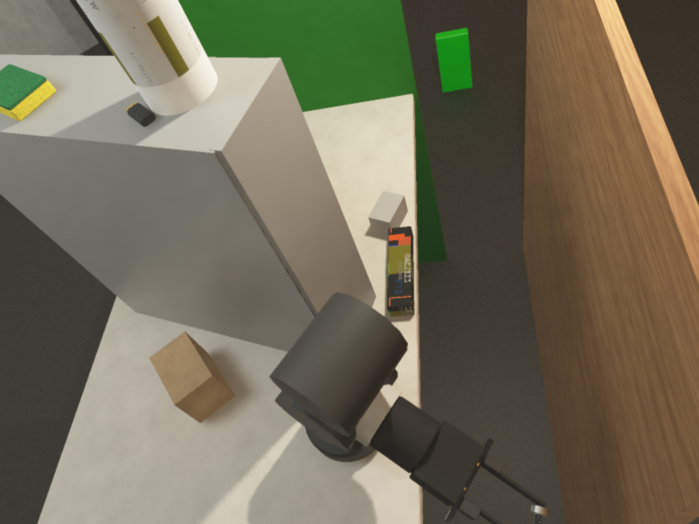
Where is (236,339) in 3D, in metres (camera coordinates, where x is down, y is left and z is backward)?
(0.155, 0.227, -1.085)

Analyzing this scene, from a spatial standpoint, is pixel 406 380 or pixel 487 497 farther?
pixel 487 497

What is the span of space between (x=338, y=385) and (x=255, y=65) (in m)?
0.378

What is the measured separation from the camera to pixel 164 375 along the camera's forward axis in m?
0.960

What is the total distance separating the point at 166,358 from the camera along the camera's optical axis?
38.62 inches

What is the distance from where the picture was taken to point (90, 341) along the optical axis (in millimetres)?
2177

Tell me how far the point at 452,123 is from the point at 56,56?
1845mm

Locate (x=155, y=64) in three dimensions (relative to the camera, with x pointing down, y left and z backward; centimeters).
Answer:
(-20.7, 20.3, -56.5)

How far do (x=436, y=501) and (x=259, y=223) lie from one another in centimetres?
118.4

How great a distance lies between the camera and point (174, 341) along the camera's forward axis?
99.8 centimetres

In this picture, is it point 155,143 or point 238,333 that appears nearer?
point 155,143

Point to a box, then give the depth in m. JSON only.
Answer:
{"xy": [191, 377], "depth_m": 0.944}

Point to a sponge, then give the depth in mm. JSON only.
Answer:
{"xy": [22, 92], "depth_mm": 688}

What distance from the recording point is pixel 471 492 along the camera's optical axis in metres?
1.517

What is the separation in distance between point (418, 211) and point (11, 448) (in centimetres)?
169.9

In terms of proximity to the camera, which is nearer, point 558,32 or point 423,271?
point 558,32

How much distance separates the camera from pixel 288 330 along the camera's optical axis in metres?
0.936

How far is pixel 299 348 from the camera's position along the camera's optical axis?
1.914ft

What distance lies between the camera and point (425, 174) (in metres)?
1.615

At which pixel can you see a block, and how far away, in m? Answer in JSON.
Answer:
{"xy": [388, 212], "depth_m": 1.108}
